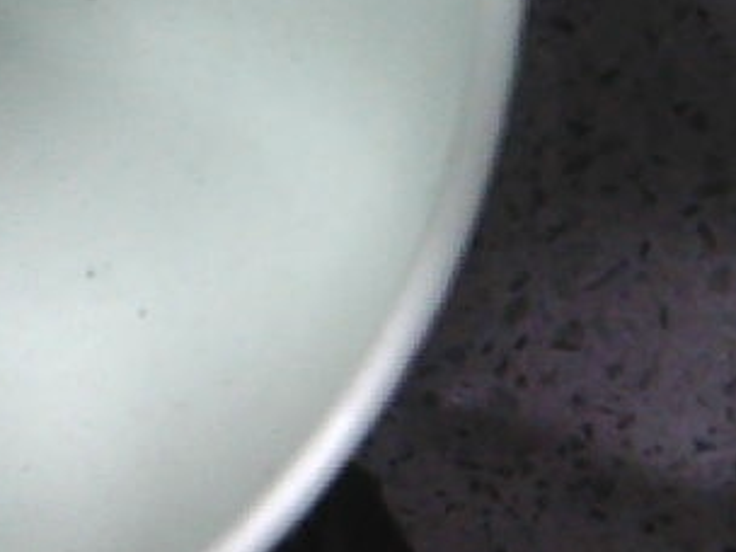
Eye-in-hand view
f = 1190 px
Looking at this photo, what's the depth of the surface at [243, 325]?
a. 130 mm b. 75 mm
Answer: a. 130 mm
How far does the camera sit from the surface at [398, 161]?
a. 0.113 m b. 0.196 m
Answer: a. 0.113 m
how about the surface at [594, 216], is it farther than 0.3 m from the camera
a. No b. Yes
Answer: a. No
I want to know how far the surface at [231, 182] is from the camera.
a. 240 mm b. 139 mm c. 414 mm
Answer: b. 139 mm
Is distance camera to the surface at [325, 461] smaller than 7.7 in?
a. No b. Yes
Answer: b. Yes
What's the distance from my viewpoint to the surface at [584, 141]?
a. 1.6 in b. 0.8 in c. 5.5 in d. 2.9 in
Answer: c. 5.5 in
